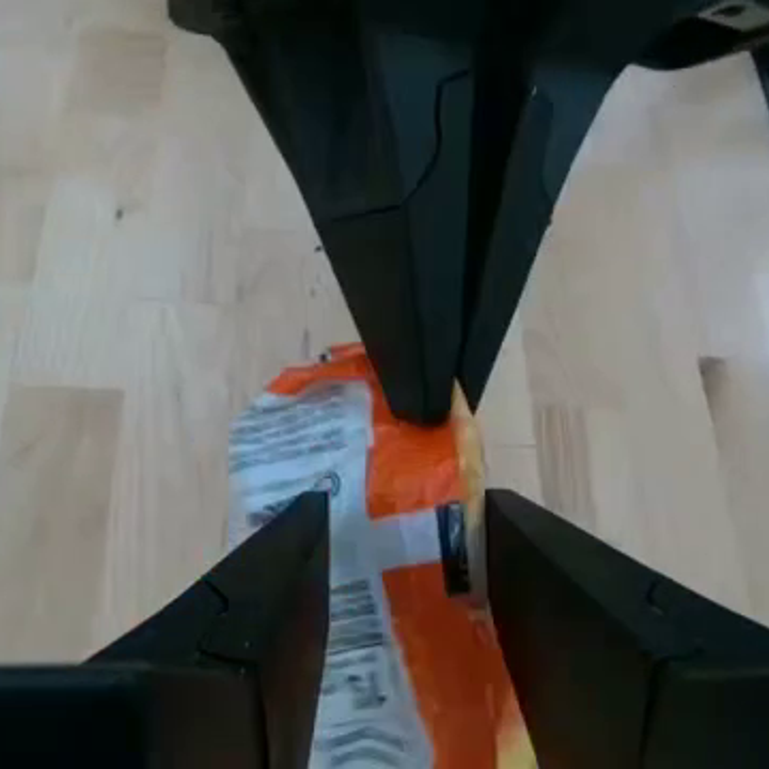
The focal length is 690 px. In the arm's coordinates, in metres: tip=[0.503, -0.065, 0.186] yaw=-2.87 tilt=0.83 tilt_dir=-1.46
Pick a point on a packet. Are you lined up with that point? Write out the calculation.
Packet: at (353, 558)
Spot straight below the gripper: (400, 512)
Gap right in the picture: about -0.007 m
Gap up in the picture: about -0.007 m
Picture right, in the arm's axes = (cos(yaw), sin(yaw)) = (cos(-2.87), sin(-2.87)) = (-0.963, -0.268)
Picture up, in the arm's axes = (-sin(yaw), cos(yaw)) = (0.268, -0.963)
Move = gap right * picture right + gap up * picture up = -0.007 * (-0.963, -0.268) + (-0.007) * (0.268, -0.963) = (0.005, 0.009) m
New position = tip + move = (0.503, -0.065) + (0.005, 0.009) = (0.508, -0.056) m
Distance to move = sqrt(0.005^2 + 0.009^2) = 0.010 m
Lined up (within 0.02 m)? 0.010 < 0.02, so yes
